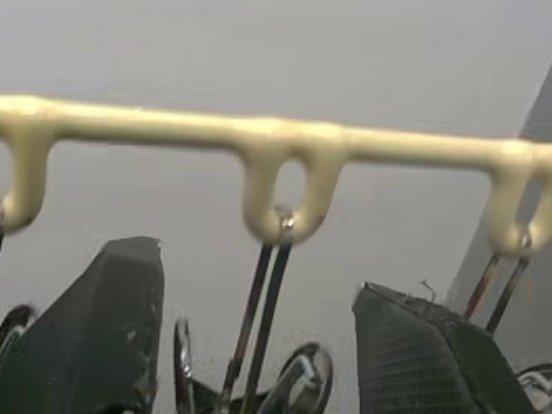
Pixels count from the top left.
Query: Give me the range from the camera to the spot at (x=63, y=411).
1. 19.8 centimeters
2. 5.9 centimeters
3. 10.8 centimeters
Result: 2. 5.9 centimeters
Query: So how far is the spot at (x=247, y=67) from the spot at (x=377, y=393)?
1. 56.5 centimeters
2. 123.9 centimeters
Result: 1. 56.5 centimeters
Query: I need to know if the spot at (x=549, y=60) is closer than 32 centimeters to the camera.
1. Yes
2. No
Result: 2. No
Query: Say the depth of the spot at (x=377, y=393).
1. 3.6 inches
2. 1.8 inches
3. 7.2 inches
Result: 1. 3.6 inches
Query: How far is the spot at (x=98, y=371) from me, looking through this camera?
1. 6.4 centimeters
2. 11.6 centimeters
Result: 1. 6.4 centimeters
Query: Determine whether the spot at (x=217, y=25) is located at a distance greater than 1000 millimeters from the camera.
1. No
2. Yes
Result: 1. No
